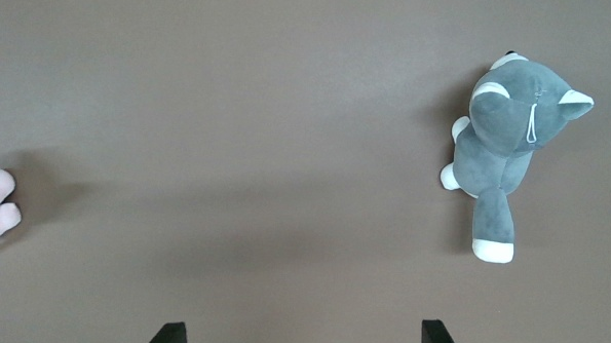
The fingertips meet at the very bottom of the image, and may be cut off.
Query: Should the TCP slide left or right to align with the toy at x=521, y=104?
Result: Right, that's it.
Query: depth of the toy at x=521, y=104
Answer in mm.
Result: About 454 mm from the camera.
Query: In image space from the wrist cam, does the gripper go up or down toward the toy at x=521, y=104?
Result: Up, in the image.
